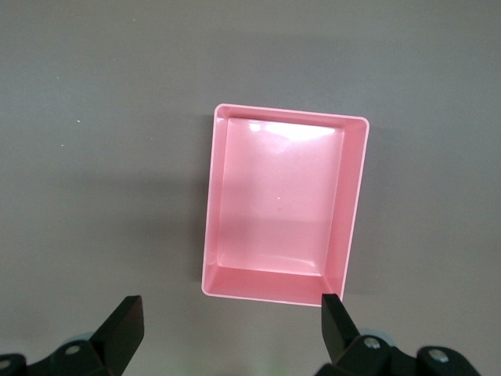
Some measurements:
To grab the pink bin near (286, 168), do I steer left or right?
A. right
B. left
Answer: A
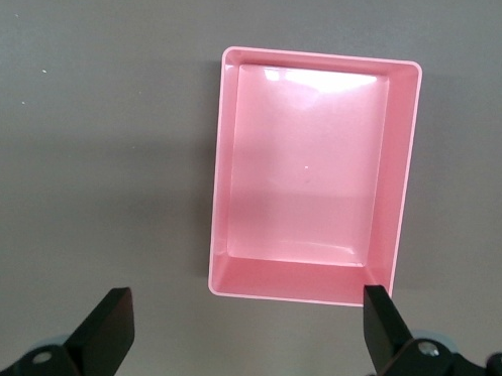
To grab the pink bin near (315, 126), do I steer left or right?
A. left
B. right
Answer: B
